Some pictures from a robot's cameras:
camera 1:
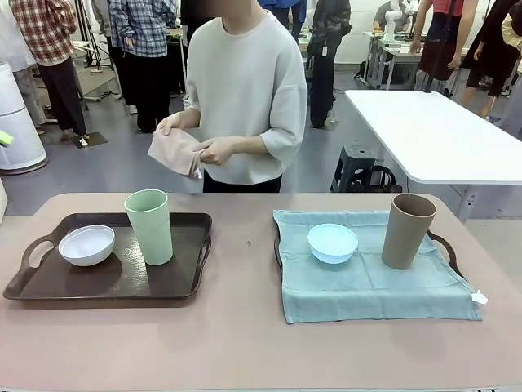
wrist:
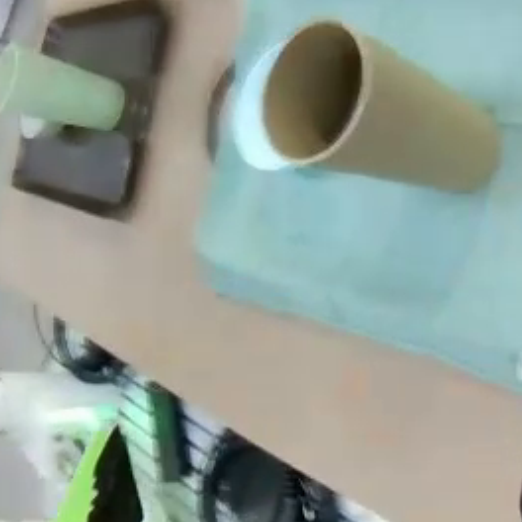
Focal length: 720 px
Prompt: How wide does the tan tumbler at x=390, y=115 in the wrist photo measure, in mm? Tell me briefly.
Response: Probably around 75 mm.

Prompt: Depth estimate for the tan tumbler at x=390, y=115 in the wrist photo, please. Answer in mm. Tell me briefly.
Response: 388 mm.

